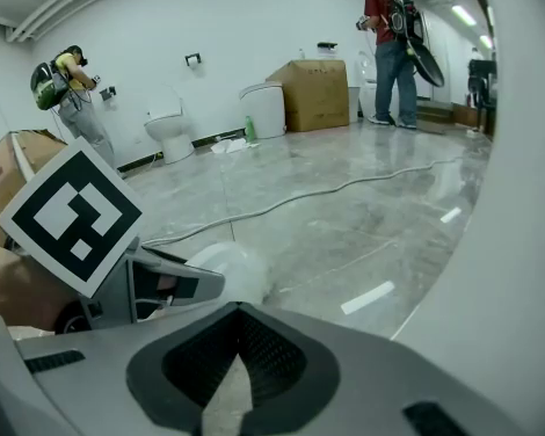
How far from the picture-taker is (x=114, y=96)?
1.32 m

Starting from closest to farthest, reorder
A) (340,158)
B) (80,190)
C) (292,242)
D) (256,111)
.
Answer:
(80,190), (292,242), (340,158), (256,111)

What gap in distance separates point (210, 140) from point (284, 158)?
1592 millimetres

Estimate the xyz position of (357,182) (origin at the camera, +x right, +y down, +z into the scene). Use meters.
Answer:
(0.255, -0.103, 0.510)

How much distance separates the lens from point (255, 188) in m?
0.56

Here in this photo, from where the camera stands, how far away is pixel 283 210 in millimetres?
428

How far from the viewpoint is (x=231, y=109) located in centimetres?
191.4

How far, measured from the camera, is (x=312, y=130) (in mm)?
1547

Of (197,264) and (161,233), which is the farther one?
(161,233)

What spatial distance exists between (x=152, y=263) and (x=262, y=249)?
0.759 ft

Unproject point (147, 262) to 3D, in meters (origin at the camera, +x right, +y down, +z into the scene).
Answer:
(-0.082, 0.031, 0.096)

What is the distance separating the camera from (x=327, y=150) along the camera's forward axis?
2.831 feet

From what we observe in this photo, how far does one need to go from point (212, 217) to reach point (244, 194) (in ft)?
0.46

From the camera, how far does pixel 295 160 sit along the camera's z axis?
771 mm

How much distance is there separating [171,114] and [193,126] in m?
0.73

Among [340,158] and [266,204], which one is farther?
[340,158]

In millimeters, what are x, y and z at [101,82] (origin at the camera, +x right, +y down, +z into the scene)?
(-1960, -1691, 1160)

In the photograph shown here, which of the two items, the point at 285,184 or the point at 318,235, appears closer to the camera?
the point at 318,235

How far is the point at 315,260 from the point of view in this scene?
287mm

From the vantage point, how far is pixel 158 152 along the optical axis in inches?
73.05

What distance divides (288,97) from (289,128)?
0.30 meters

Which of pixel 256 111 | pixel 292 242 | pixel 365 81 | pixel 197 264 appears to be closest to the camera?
pixel 197 264

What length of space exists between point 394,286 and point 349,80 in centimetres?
296.7
